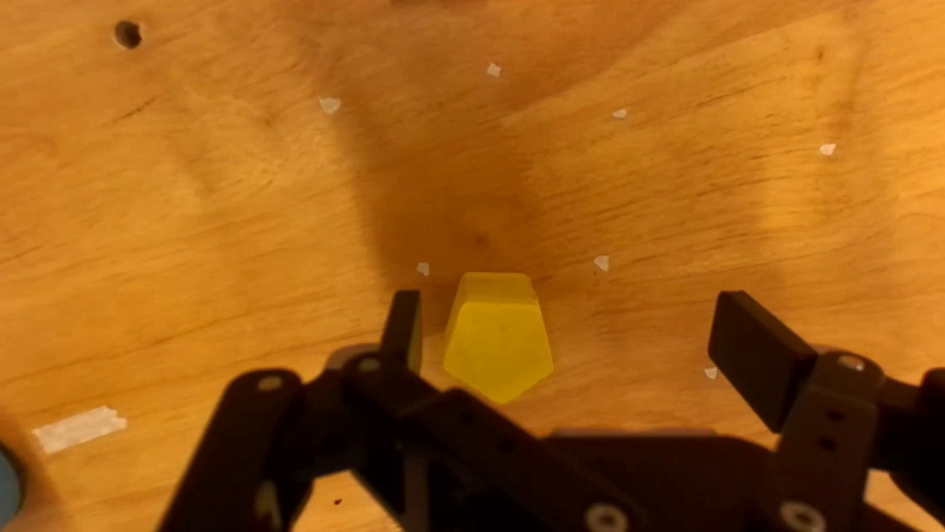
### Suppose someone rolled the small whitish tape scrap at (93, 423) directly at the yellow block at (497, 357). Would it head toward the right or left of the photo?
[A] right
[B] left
A

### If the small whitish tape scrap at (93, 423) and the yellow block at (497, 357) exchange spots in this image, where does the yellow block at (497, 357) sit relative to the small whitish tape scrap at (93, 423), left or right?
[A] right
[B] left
B

